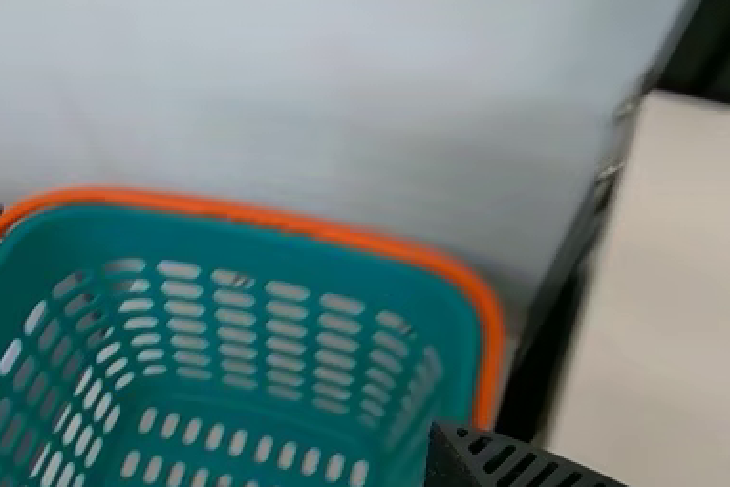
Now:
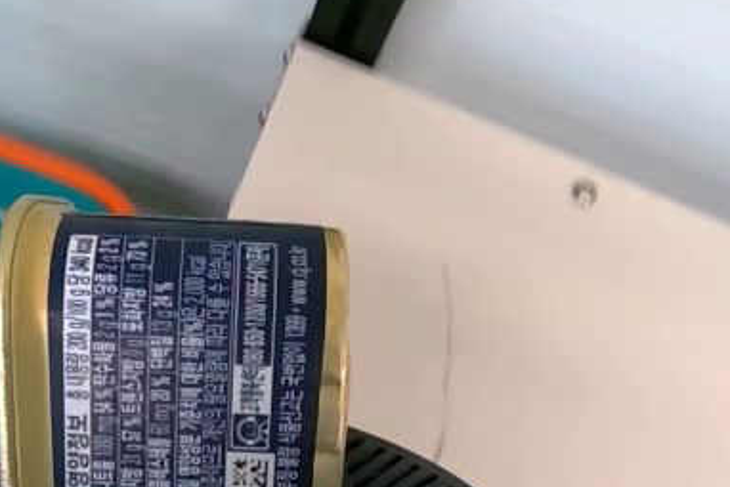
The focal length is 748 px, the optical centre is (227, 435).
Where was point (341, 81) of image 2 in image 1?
[703, 125]
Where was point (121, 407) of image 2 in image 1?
out of view
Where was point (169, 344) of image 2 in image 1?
out of view
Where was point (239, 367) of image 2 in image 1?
out of view
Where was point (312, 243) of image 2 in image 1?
moved
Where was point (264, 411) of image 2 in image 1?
out of view
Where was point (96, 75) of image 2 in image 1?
[393, 164]
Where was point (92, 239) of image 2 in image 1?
moved
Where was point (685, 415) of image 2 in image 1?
out of view
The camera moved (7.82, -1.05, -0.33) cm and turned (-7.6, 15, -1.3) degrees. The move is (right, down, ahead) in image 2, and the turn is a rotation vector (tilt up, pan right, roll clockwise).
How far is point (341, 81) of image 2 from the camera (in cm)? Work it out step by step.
In image 1: (703, 125)
Lens distortion: too large to triangulate
Estimated depth ≈ 38.6 cm
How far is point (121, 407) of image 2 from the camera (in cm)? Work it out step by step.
In image 1: out of view, so can't triangulate
Estimated depth ≈ 10.3 cm
